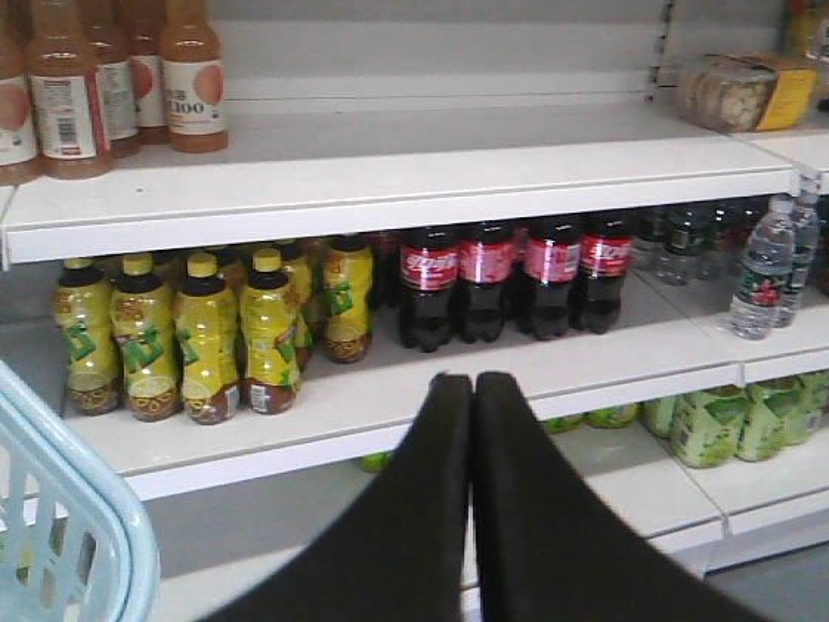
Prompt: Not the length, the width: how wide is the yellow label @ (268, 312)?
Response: ~0.054 metres

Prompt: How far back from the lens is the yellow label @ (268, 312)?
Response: ~0.823 metres

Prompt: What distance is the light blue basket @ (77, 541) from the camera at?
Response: ~0.316 metres

